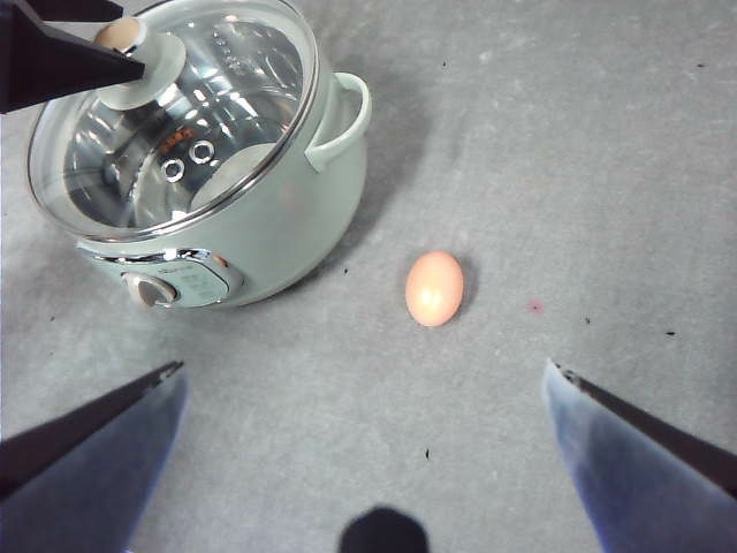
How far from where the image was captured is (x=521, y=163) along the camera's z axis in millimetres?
444

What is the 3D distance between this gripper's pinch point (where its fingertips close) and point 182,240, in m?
0.251

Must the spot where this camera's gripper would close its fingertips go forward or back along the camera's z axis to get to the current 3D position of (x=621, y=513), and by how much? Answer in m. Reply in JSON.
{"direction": "back", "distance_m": 0.032}

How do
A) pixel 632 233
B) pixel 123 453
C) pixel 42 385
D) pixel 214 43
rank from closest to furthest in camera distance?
pixel 123 453
pixel 632 233
pixel 214 43
pixel 42 385

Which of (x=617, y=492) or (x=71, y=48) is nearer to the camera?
(x=617, y=492)

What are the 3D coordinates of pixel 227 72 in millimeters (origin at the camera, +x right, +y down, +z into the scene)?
(-128, -173, 445)

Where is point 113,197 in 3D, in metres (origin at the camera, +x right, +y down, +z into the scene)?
(-0.217, -0.063, 0.428)

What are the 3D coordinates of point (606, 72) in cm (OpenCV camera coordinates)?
(20.2, -17.9, 46.1)

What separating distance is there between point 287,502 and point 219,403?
0.099m

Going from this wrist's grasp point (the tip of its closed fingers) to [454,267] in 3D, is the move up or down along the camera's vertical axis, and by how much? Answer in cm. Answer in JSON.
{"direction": "up", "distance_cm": 3.1}

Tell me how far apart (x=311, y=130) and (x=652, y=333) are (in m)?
0.271

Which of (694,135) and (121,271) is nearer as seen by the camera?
(121,271)

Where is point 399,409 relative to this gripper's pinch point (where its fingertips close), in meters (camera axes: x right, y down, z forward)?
(0.016, 0.073, 0.248)

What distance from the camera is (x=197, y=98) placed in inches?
17.94

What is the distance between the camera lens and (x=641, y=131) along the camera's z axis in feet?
1.396

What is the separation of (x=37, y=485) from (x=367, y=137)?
1.506 feet

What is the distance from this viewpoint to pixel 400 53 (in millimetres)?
541

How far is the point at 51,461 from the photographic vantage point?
0.080m

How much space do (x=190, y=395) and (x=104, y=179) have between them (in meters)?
0.192

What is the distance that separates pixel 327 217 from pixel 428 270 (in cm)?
8.9

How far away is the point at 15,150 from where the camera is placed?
64.7 centimetres

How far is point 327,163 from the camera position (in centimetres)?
36.7

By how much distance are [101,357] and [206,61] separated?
27.7cm

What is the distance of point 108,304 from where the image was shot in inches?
19.50

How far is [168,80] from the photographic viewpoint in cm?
36.5

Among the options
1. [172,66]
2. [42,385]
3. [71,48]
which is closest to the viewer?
[71,48]
